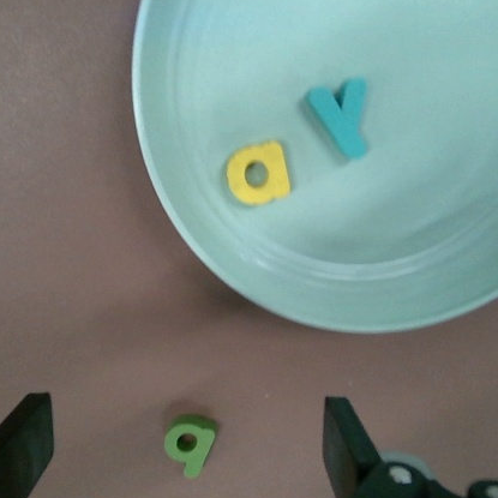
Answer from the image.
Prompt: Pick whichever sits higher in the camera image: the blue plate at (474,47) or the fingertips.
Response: The blue plate at (474,47)

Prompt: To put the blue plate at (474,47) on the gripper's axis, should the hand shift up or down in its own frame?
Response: Up

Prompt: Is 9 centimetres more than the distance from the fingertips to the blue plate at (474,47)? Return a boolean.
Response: False

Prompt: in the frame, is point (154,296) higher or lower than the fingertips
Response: Higher

